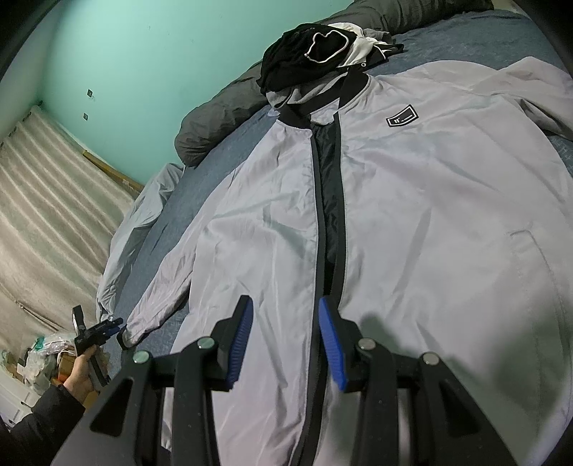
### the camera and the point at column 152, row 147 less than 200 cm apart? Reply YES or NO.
YES

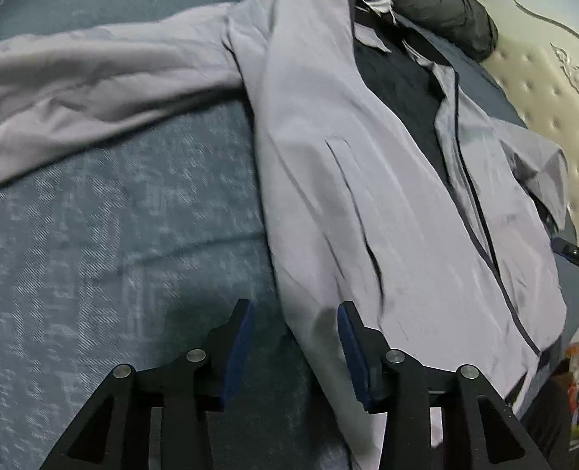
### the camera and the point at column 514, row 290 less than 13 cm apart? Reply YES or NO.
NO

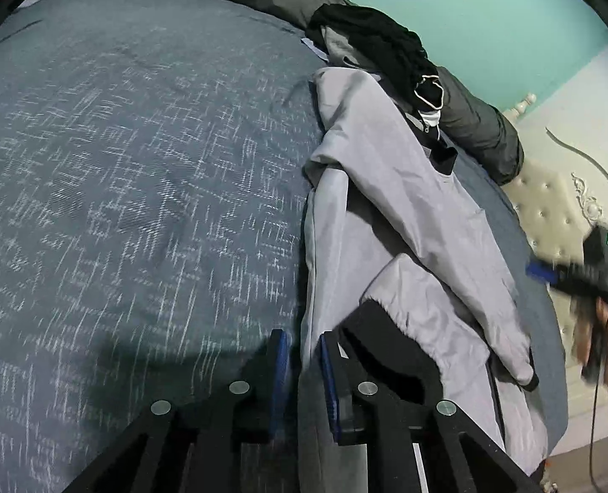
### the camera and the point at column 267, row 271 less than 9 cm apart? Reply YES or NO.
NO

